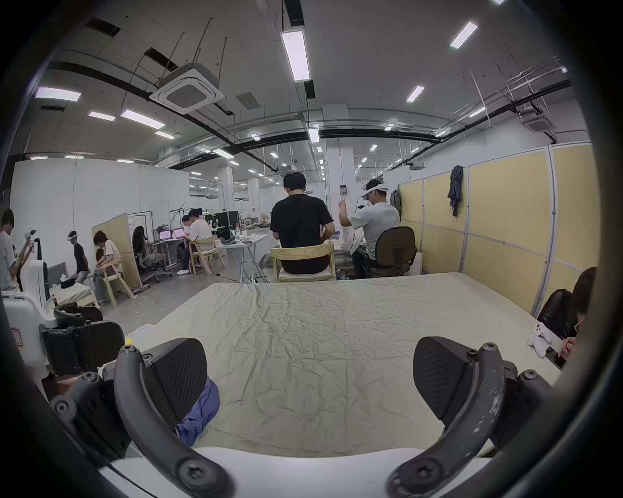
Question: Tell me the distance between the camera and the spot at pixel x=387, y=253.
Answer: 1.53 m

Question: 0.56 m: is the spot at pixel x=206, y=289 farther than that from the camera? Answer yes or no.
Answer: Yes

Question: How far is the spot at pixel x=434, y=124 from the spot at pixel x=206, y=289?
Answer: 9.13 m

